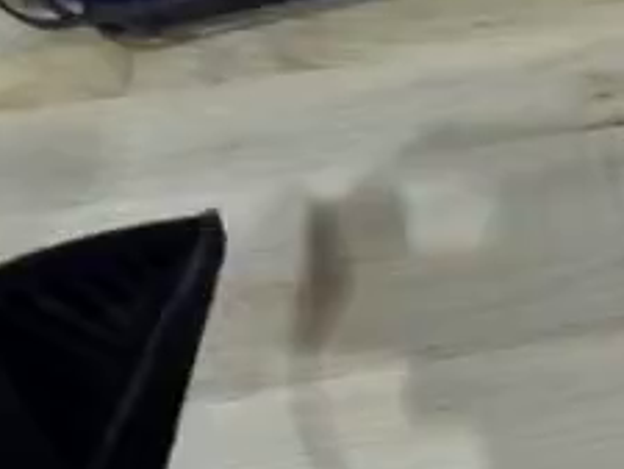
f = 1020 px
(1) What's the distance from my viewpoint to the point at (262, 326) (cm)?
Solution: 45.6 centimetres from the camera.
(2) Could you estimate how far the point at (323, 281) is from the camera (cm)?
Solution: 45.5 centimetres, roughly.
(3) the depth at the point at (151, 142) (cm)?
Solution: Around 46.1 centimetres.
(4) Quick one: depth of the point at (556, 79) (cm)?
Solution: Its depth is about 45.1 centimetres.
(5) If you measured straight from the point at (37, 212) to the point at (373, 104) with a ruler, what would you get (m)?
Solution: 0.154 metres or so.
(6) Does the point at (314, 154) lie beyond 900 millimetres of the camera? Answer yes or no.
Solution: No.
